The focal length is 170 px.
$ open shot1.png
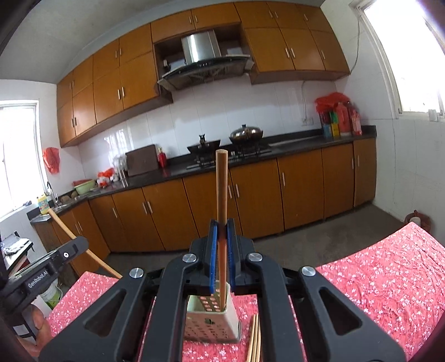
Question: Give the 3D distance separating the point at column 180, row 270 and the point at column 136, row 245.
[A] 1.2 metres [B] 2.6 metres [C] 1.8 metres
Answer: C

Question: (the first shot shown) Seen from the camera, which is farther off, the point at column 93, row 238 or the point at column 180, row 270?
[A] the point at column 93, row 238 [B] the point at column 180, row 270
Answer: A

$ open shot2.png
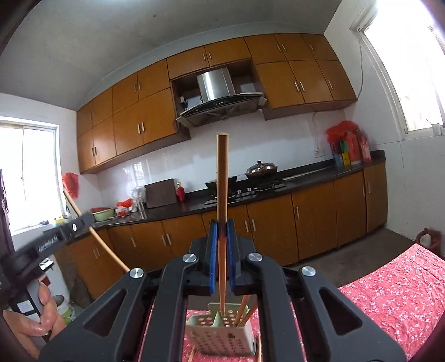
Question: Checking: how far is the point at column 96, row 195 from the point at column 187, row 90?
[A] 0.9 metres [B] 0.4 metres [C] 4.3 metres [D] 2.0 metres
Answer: D

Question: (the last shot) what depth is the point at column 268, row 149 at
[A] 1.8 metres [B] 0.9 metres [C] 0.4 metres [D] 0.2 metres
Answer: A

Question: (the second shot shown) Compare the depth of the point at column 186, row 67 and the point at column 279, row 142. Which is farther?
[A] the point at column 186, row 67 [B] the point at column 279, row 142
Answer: B

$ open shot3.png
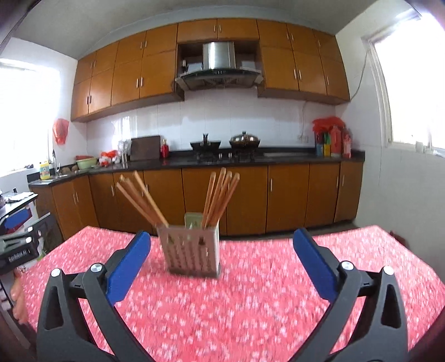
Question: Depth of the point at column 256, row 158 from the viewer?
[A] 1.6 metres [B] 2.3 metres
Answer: A

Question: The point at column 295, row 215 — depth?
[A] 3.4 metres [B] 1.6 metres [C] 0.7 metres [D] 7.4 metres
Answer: B

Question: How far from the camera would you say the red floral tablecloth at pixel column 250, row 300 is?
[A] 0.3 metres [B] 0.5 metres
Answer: A

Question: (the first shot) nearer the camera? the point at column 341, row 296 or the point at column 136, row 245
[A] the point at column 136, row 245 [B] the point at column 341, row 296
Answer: B

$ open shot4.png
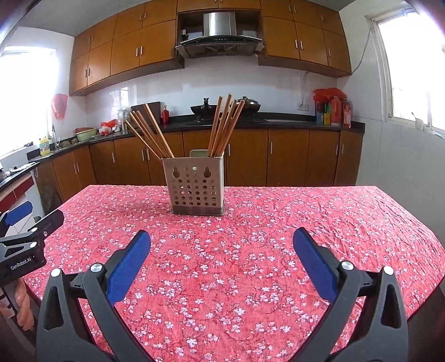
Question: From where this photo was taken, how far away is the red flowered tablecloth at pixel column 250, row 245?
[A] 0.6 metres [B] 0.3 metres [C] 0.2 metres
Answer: B

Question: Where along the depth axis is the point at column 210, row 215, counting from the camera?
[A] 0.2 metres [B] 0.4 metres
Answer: B

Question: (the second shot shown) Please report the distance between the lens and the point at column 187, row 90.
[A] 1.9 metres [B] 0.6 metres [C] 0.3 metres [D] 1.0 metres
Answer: A

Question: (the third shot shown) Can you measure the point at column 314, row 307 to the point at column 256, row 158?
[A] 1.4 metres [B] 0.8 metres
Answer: A

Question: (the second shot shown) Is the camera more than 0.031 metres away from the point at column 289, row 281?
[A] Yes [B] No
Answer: A

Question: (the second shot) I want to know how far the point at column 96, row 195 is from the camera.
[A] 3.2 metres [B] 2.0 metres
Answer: B

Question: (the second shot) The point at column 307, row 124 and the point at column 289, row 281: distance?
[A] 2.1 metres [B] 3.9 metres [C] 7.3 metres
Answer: A

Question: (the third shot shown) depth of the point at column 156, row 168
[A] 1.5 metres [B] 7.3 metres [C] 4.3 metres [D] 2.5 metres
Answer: A

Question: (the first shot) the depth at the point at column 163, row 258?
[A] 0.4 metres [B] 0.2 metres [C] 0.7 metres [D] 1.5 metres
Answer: D

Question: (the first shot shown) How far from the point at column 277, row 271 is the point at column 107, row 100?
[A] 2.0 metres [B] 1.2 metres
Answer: A

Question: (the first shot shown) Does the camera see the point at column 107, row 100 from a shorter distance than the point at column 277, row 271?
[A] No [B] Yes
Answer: A

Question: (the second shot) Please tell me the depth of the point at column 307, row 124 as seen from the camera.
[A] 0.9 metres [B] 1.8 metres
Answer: B

